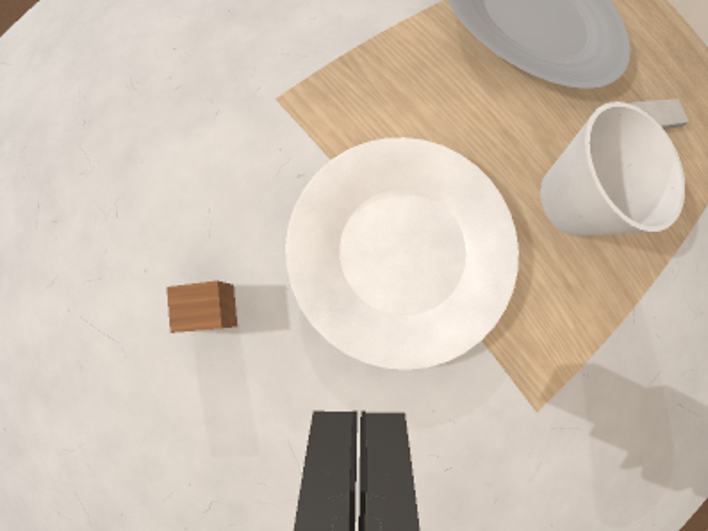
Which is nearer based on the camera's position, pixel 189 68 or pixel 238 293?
pixel 238 293

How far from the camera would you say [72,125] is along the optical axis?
256 millimetres

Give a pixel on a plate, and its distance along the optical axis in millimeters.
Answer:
(402, 253), 240 millimeters

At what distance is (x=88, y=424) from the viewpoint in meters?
0.228

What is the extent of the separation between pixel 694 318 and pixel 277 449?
34.1 cm

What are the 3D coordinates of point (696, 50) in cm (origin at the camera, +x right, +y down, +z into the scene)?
(37.5, -24.8, 27.5)

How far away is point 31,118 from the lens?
0.848 feet

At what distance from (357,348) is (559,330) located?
13.7cm

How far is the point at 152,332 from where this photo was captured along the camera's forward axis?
0.778ft

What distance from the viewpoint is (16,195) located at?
0.819 feet

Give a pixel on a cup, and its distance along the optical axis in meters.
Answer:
(623, 171), 0.218 meters

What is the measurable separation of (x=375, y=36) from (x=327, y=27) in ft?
0.123

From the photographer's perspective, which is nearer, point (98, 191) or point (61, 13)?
point (98, 191)

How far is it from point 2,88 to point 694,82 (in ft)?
2.321

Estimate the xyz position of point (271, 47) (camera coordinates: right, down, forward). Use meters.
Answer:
(-0.062, -0.165, 0.263)

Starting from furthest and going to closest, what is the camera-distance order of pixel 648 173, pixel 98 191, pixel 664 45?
pixel 664 45
pixel 98 191
pixel 648 173

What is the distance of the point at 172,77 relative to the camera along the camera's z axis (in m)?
0.260

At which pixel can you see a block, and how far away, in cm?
(202, 307), 20.8 cm

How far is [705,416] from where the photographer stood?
229 mm

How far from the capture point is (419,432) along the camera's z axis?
231 mm
